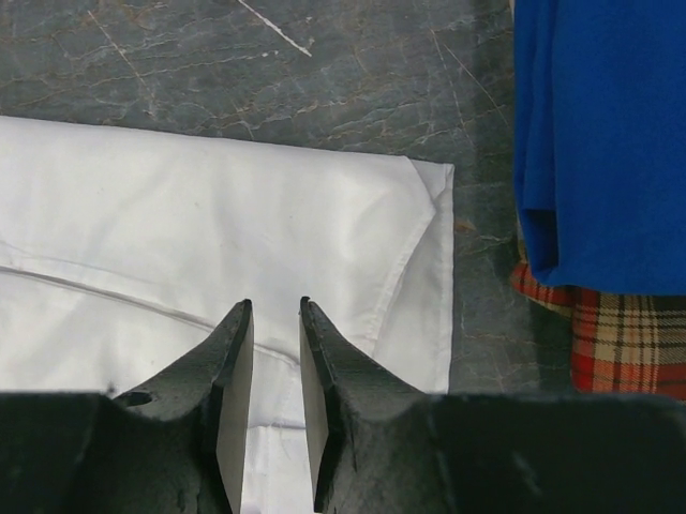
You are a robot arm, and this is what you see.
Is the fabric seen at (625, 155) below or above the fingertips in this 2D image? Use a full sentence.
In the 2D image, the fabric seen at (625, 155) is above the fingertips.
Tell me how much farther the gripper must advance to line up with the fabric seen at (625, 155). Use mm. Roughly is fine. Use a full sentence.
The forward distance from the fingertips along the gripper's pointing direction to the fabric seen at (625, 155) is 65 millimetres.
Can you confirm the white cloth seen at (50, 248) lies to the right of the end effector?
no
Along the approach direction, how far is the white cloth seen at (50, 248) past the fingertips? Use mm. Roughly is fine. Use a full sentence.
Projected onto the approach axis, the distance from the fingertips to the white cloth seen at (50, 248) comes to 93 millimetres.
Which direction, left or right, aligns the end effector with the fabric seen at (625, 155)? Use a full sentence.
For alignment with the fabric seen at (625, 155), the direction of travel is right.
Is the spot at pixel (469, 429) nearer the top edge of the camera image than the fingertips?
No.
